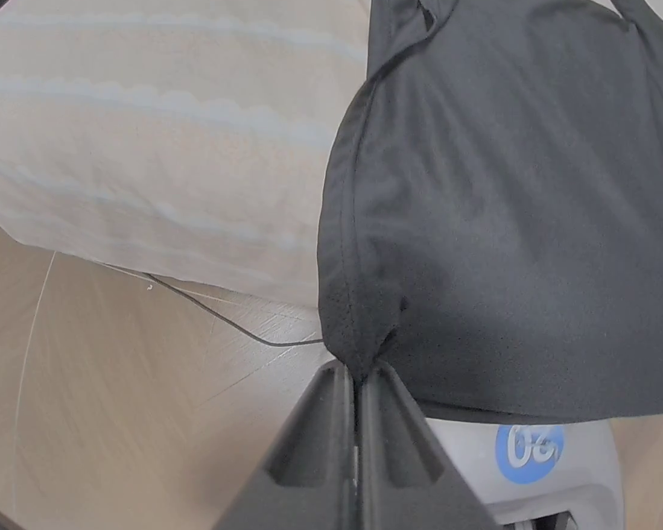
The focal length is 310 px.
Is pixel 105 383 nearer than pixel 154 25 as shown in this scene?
No

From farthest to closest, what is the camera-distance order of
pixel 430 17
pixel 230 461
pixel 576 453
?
1. pixel 230 461
2. pixel 576 453
3. pixel 430 17

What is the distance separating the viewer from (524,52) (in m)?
0.192

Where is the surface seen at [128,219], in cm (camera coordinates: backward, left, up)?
(-21.1, 15.2, 2.8)

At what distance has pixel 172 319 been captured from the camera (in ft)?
1.828

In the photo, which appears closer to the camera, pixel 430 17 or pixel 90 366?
pixel 430 17

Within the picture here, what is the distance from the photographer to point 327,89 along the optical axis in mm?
174

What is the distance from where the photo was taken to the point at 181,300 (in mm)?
566

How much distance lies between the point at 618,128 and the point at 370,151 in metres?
0.223

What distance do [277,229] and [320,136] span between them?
0.062 m

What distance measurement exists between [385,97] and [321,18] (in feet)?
0.293

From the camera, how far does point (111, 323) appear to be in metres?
0.544

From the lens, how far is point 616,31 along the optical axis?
21.4 centimetres

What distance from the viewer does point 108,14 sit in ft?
0.581

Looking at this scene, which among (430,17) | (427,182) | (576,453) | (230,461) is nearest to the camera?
(427,182)

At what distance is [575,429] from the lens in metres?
0.297

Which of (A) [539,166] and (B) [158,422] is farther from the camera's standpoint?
(B) [158,422]

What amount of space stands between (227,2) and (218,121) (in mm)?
120

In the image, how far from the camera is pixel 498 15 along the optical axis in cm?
19.8

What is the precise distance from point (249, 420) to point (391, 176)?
52.3 centimetres

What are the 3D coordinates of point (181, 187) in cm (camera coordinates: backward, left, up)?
(-17.7, 9.2, 4.4)

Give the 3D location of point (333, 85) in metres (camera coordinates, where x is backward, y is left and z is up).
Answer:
(-0.175, 0.000, 0.111)

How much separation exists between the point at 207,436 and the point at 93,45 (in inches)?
23.06
